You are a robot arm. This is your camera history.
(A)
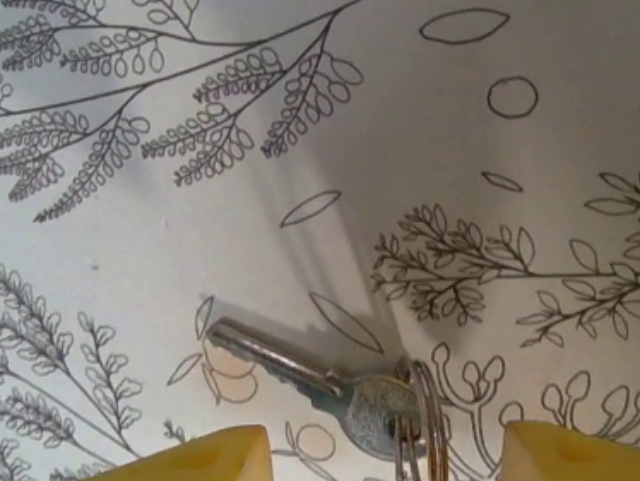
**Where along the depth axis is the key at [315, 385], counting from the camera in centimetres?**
Depth: 10.8 cm.

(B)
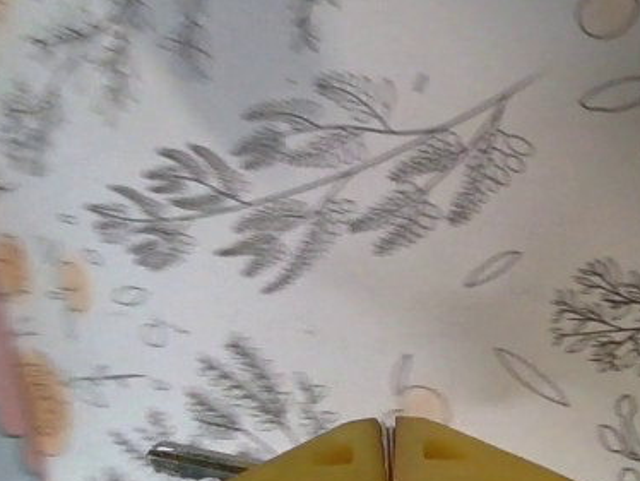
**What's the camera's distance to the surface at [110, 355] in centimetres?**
The camera is 17.0 cm from the surface at [110, 355].

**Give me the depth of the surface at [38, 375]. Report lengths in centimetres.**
The depth is 18.9 cm.

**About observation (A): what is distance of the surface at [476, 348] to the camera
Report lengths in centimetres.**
About 9.7 cm.

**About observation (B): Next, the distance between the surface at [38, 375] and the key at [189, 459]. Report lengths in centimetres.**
It comes to 5.6 cm.

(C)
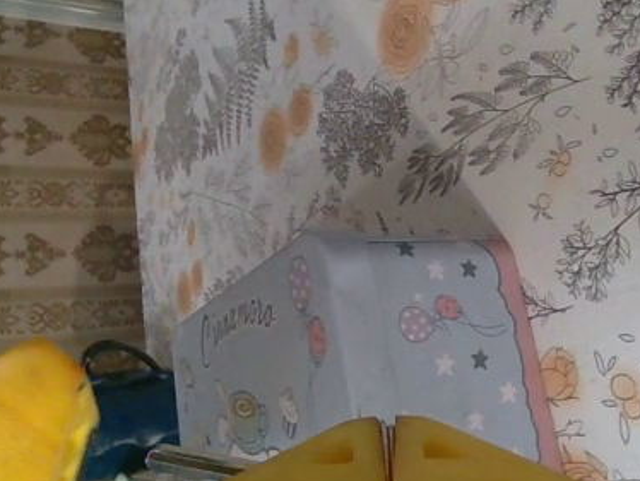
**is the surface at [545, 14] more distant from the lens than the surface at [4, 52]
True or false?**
false

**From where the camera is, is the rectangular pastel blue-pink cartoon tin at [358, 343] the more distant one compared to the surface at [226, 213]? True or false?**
false

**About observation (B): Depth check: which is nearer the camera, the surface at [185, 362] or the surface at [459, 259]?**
The surface at [459, 259] is closer.

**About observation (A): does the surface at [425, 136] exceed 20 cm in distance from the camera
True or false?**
false

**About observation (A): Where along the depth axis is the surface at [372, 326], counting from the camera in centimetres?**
That's 10.2 cm.

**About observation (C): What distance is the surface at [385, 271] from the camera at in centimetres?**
I'd estimate 20.4 cm.

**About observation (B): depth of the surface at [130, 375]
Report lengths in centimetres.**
16.6 cm or so.

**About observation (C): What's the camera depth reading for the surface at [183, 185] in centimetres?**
58.6 cm, roughly.

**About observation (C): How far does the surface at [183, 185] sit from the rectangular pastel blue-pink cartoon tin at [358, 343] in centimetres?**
Estimated: 42.2 cm.

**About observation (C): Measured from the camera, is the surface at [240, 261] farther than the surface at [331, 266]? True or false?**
true

